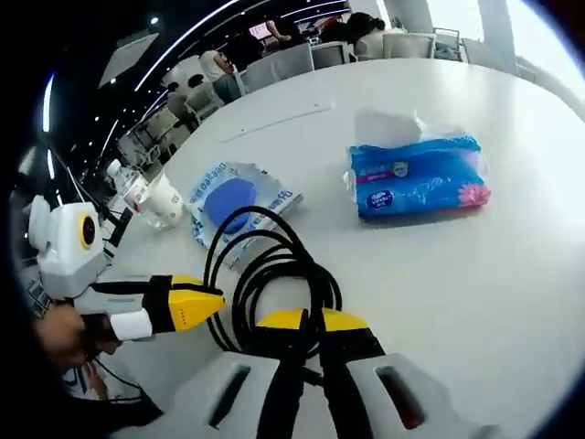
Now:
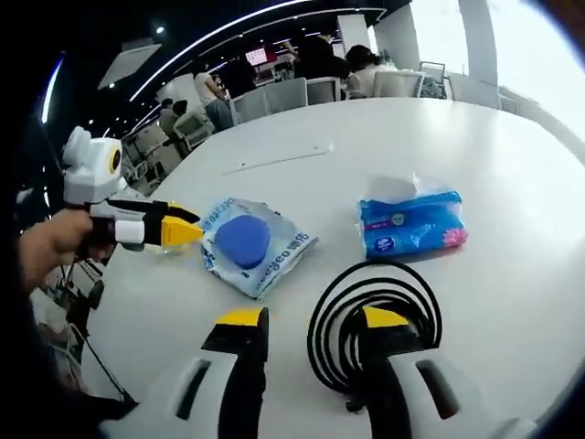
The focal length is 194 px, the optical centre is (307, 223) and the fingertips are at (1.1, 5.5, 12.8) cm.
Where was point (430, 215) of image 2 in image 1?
[440, 165]
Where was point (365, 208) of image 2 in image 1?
[356, 155]
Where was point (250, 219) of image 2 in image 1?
[239, 181]
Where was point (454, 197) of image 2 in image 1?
[471, 143]
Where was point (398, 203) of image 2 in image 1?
[396, 148]
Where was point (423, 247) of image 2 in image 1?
[432, 205]
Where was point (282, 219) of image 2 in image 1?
[269, 177]
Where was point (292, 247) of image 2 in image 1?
[272, 206]
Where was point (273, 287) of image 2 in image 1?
[249, 253]
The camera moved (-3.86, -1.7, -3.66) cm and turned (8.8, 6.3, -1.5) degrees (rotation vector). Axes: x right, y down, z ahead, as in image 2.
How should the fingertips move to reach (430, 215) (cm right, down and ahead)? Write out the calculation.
Match in image 1: (440, 165)
Lens distortion: too large to triangulate
Depth: about 19.4 cm
Right of the camera: about 14.2 cm
Down from the camera: about -1.0 cm
Offset = (right, down, depth) - fingertips = (14.2, -1.0, 19.4) - (1.1, 5.5, 12.8) = (13.1, -6.5, 6.6) cm
Would the fingertips close on that exact spot? no
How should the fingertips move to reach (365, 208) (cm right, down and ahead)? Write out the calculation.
Match in image 1: (356, 155)
Lens distortion: small
Without the rotation = (356, 155) rotated by (-8.8, -6.3, 1.5) degrees = (334, 189)
Disparity in x = 334 - 365 = -31 px
Pixels from centre = 334 - 307 = 27 px
Depth = (focal length * move right - pixels from centre * move ahead) / disparity = (194 * (-3.86) - 27 * (-3.66)) / (-31) = (-748.84 - (-98.82)) / (-31) = -650.02 / (-31) = 21.0 cm
Right of the camera: about 6.4 cm
Down from the camera: about -1.8 cm
Offset = (right, down, depth) - fingertips = (6.4, -1.8, 21.0) - (1.1, 5.5, 12.8) = (5.3, -7.3, 8.2) cm
Would the fingertips close on that exact spot? no
